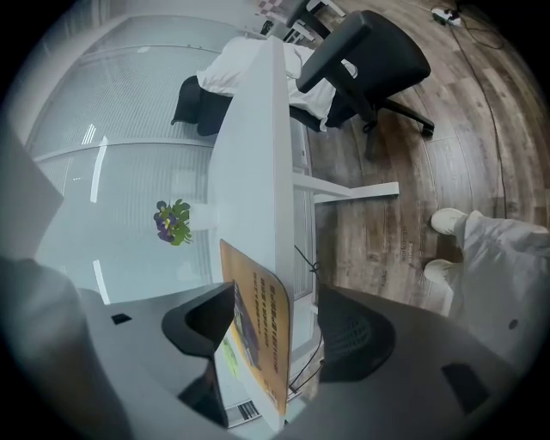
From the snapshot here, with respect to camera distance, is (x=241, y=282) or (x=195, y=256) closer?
(x=241, y=282)

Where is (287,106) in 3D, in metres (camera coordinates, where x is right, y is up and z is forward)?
(0.010, 0.105, 0.098)

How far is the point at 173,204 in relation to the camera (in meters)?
0.253

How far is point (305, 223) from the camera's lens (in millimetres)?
928

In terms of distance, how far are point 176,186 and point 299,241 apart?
2.660 feet

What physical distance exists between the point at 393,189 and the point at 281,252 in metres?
0.736

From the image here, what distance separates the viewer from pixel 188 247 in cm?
55.2

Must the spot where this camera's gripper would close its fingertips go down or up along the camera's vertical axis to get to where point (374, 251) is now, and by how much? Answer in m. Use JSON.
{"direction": "down", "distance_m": 0.126}

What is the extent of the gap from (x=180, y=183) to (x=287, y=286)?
2.277 feet

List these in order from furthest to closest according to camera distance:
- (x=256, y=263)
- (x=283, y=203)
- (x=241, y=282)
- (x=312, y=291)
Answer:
(x=312, y=291), (x=241, y=282), (x=256, y=263), (x=283, y=203)

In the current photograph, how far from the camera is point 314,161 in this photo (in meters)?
0.983

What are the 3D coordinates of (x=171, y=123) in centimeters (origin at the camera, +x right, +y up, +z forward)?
(-53.1, 48.9, 45.7)

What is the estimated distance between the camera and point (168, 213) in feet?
0.795

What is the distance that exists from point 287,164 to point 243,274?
0.436 feet

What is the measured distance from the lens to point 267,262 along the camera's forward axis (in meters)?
0.102

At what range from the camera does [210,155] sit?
625mm

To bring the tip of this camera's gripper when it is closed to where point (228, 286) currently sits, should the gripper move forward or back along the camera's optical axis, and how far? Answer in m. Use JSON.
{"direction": "back", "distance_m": 0.028}

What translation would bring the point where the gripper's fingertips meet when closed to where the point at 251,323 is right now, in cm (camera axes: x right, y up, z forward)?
(-2.5, -8.2, 3.4)

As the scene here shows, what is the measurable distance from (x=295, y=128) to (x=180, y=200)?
1.143 metres

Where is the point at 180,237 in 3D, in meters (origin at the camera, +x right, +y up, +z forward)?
(-0.221, -0.041, 0.259)

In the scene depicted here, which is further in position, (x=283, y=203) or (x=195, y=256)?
(x=195, y=256)

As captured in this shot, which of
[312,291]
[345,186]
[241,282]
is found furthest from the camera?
[312,291]

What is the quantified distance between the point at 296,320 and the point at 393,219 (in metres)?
0.935

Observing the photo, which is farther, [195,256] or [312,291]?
[312,291]

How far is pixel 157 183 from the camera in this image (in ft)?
1.568

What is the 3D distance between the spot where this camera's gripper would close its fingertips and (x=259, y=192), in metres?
0.078

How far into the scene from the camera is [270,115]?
0.096 meters
